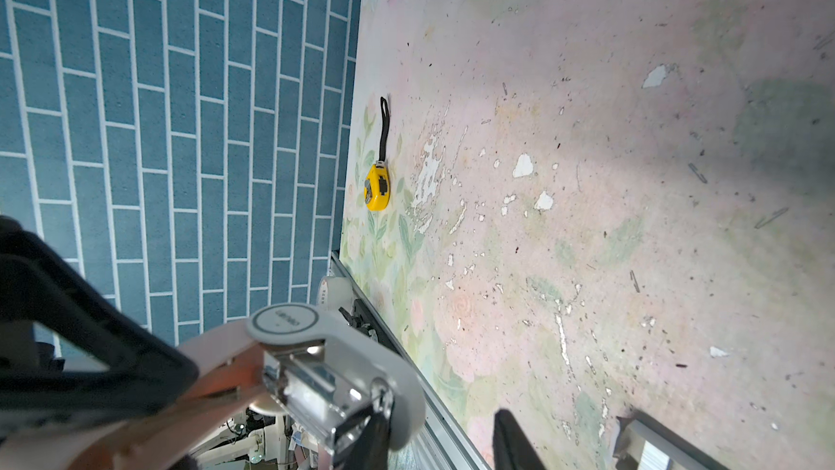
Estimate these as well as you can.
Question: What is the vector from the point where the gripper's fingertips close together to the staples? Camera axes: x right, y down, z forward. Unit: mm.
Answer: (121, 61, 75)

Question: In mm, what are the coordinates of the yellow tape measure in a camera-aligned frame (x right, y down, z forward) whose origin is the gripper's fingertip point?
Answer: (-80, -124, 376)

